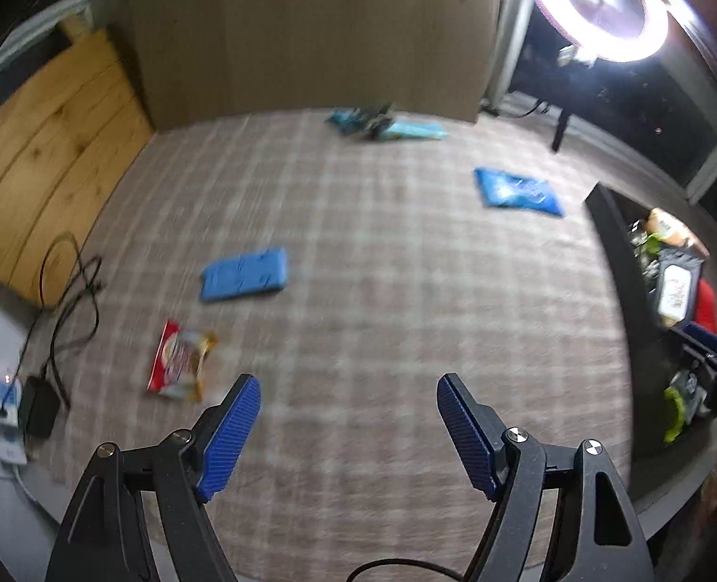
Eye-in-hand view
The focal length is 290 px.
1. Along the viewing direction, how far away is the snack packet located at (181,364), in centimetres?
19.3 centimetres
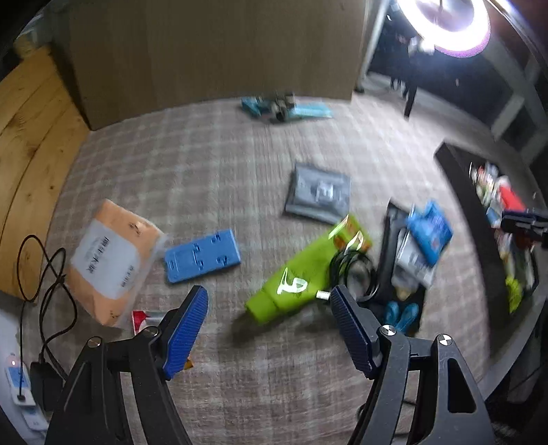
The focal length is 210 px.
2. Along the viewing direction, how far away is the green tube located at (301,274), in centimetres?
17.9 centimetres
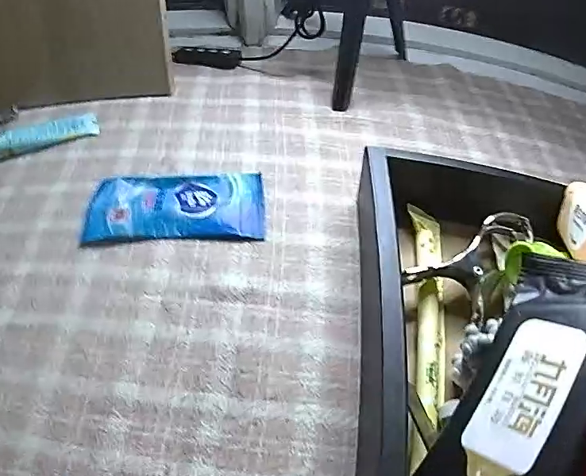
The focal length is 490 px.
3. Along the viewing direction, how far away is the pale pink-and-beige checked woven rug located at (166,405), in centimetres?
23.4 centimetres
